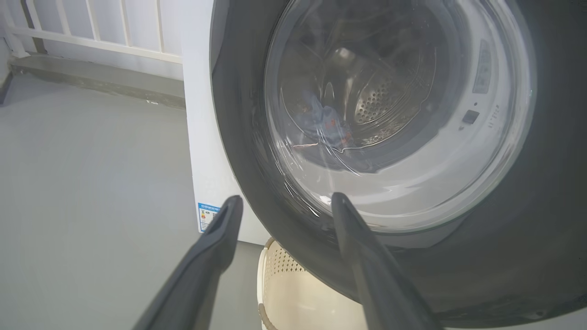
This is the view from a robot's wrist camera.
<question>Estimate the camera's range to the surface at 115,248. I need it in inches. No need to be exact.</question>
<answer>about 20 inches</answer>
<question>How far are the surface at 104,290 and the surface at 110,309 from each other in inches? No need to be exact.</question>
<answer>about 2 inches</answer>
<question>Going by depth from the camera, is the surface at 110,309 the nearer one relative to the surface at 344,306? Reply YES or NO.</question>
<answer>YES</answer>
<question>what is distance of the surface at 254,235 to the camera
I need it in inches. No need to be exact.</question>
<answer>about 22 inches</answer>
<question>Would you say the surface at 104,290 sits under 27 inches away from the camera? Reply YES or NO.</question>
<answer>YES</answer>
